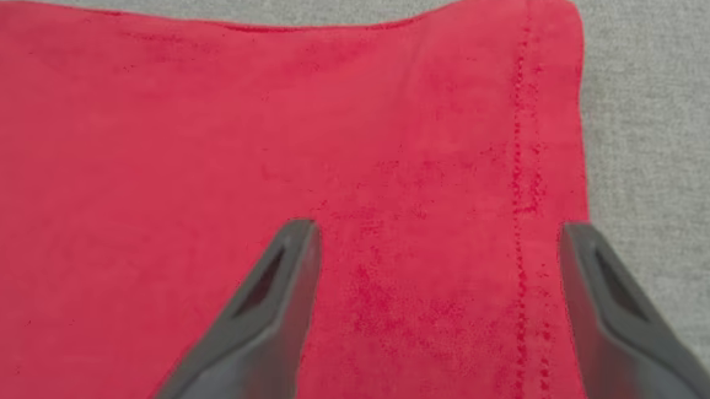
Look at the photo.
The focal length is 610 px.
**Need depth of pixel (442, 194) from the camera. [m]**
0.145 metres

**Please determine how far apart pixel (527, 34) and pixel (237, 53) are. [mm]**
88 millimetres

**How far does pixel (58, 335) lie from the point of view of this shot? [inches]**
5.3 inches

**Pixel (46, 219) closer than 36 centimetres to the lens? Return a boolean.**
true

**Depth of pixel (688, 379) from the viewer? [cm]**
7.0 centimetres

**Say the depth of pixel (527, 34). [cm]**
17.0 centimetres

